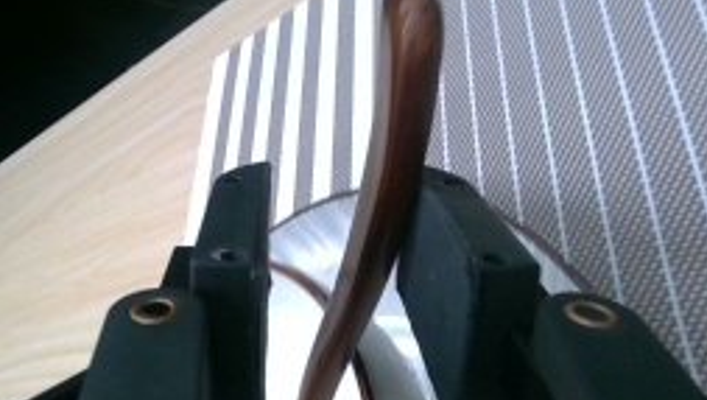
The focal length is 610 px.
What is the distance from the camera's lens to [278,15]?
0.354 metres

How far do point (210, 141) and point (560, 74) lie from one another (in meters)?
0.204

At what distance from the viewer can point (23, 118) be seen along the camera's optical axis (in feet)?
4.457

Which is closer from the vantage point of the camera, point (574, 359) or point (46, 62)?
point (574, 359)

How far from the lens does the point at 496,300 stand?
7.6cm

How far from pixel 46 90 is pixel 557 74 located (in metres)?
1.474

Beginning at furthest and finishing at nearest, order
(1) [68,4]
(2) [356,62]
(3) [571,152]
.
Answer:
(1) [68,4], (2) [356,62], (3) [571,152]

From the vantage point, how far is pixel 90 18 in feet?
4.734

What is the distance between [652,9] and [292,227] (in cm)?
13.9

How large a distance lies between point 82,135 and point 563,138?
0.410 metres

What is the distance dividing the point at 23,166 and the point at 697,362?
0.579 metres

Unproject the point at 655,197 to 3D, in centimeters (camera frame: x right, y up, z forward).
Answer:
(8.4, 0.1, 18.3)

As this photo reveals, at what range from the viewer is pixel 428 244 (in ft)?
0.293

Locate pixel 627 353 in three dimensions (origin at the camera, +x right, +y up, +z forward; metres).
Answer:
(0.027, -0.015, 0.066)

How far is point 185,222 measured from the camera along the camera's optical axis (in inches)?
13.19

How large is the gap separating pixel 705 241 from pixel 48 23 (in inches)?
61.48

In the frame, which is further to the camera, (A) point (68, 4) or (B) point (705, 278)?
(A) point (68, 4)

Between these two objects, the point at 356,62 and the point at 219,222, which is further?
the point at 356,62

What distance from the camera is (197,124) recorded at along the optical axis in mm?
368

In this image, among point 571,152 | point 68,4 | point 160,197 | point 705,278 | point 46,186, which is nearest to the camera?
point 705,278

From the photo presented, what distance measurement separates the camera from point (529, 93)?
223 mm

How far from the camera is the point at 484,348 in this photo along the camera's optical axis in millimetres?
79

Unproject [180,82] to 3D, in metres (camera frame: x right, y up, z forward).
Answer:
(-0.120, 0.081, 0.405)
